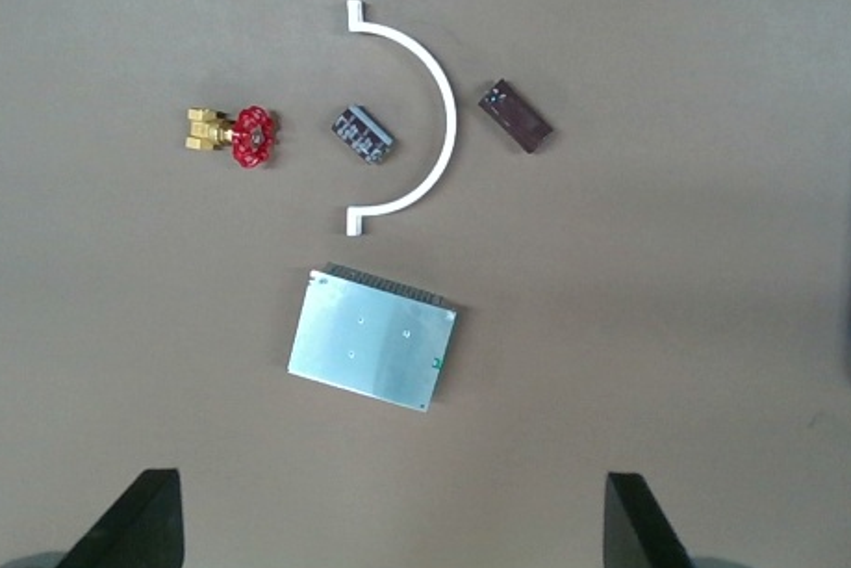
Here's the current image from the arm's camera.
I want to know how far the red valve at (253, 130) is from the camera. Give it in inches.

Approximately 23.8 in.

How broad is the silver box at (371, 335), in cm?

Approximately 13.2 cm.

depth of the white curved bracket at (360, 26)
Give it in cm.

Approximately 59.5 cm.

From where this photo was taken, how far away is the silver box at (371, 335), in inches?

Approximately 24.8 in.

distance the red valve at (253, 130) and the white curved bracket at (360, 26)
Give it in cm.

Approximately 12.5 cm.

